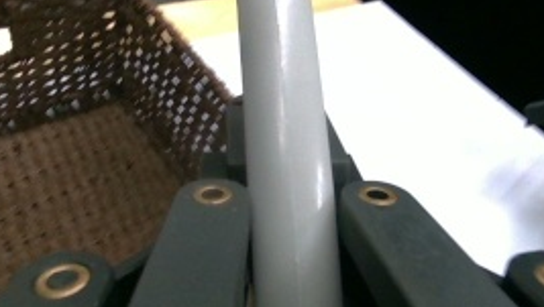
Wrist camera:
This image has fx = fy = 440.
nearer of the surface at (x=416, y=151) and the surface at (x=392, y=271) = The surface at (x=392, y=271)
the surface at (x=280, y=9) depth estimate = 0.094 metres
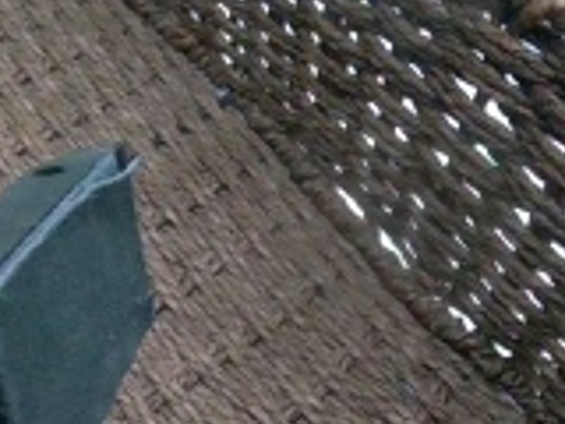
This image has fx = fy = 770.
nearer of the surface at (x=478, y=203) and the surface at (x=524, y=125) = The surface at (x=524, y=125)
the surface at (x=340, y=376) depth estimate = 0.222 metres
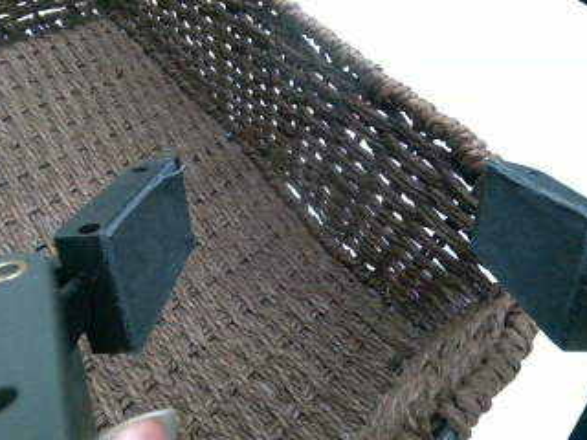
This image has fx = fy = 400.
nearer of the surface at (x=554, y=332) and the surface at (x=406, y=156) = The surface at (x=554, y=332)
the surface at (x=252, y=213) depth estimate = 0.250 metres
